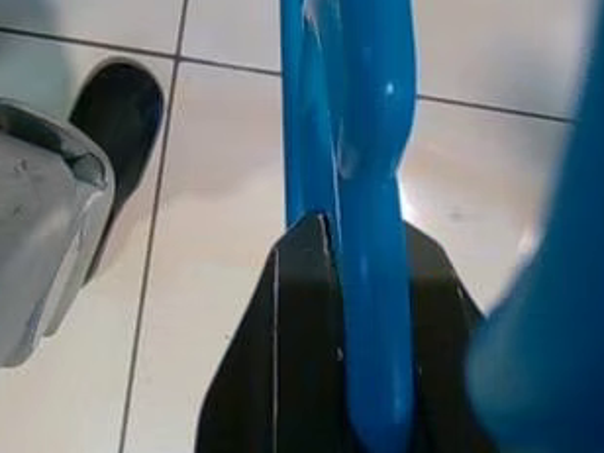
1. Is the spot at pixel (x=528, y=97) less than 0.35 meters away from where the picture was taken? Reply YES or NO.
NO.
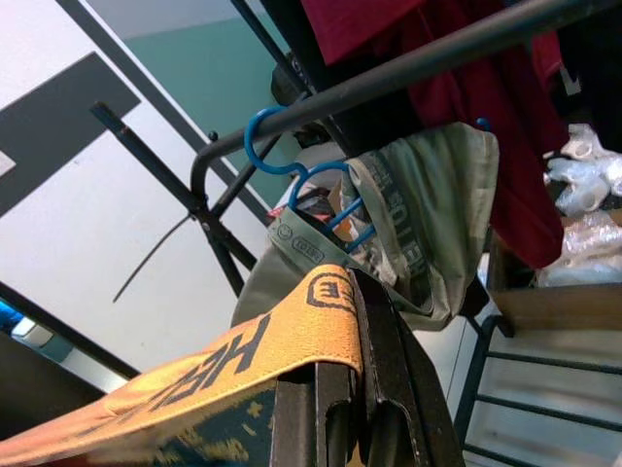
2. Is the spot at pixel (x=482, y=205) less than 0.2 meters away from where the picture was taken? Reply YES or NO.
NO.
